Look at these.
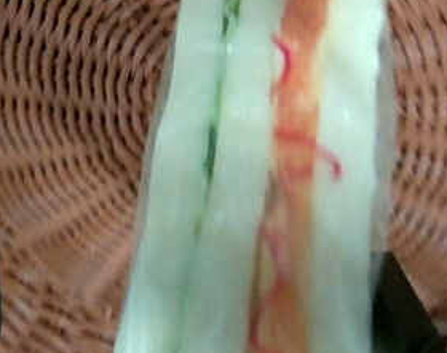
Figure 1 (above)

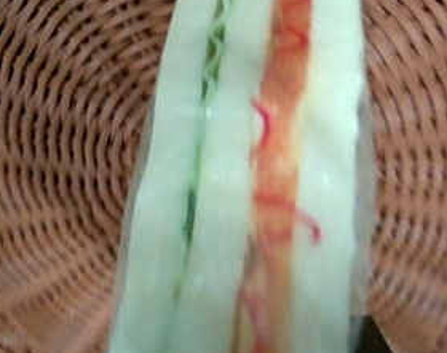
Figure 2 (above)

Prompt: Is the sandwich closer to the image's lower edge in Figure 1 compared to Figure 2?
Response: no

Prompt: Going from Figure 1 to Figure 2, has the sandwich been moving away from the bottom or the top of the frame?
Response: the top

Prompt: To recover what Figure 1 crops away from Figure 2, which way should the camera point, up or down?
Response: up

